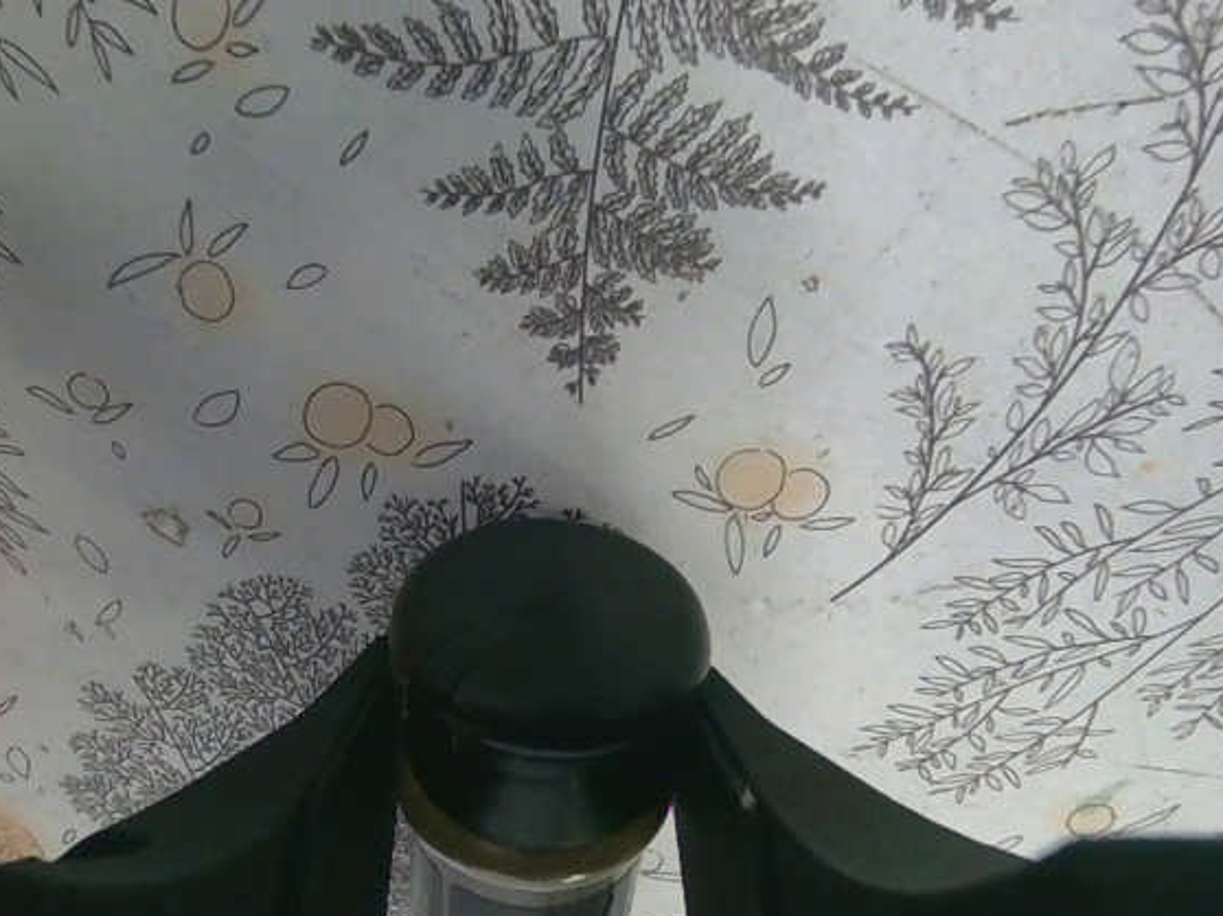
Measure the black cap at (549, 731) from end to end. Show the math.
Physical size ≈ 4.3 cm
Edge pixels: (549, 520), (549, 849)
Apparent size = 849 − 520 = 329 px
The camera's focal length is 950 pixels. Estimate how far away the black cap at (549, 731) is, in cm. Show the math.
Distance = focal length × physical size ÷ apparent size = 950 × 4.3 ÷ 329 = 12.4 cm
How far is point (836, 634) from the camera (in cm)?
14.9
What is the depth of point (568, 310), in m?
0.125
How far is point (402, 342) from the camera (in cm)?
12.9
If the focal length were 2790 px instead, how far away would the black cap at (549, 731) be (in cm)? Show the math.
Distance = focal length × physical size ÷ apparent size = 2790 × 4.3 ÷ 329 = 36.5 cm
